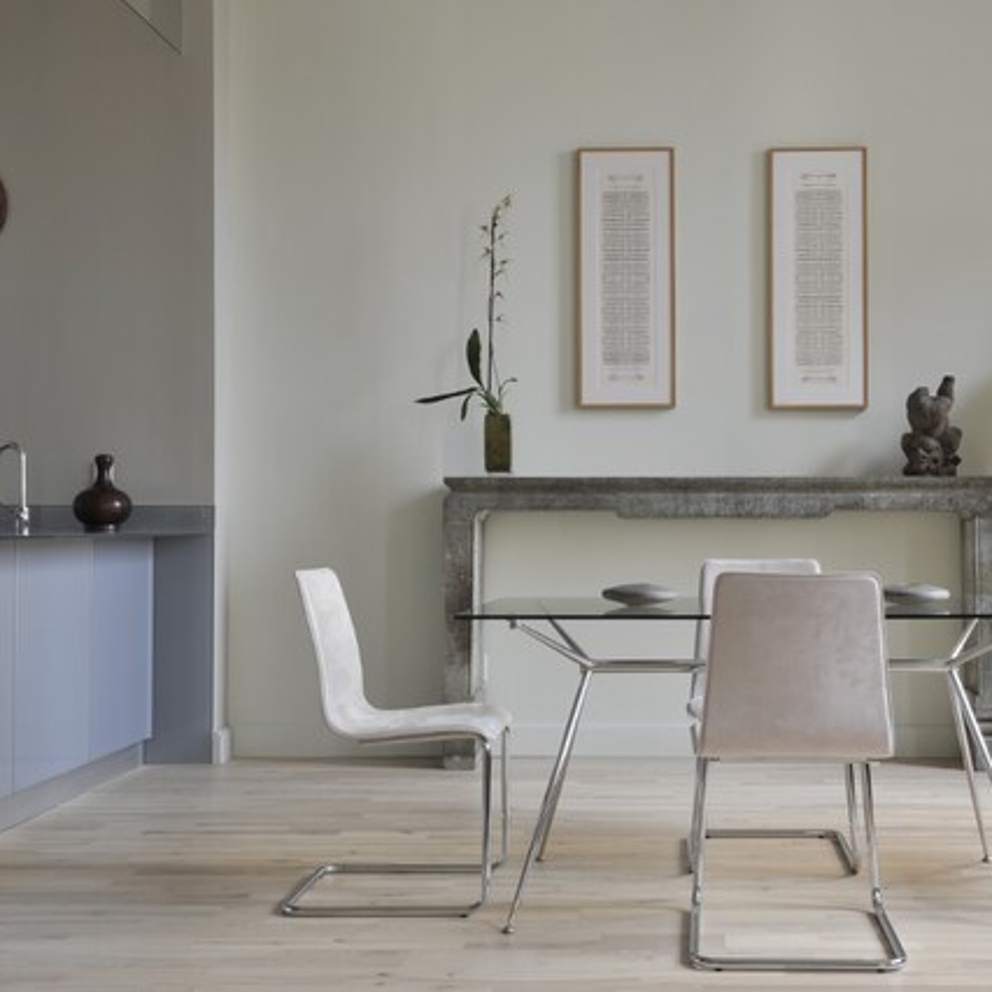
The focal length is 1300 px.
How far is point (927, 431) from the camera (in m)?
4.668
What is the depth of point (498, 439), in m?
4.734
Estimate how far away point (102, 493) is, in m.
4.578
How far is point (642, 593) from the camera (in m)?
3.379
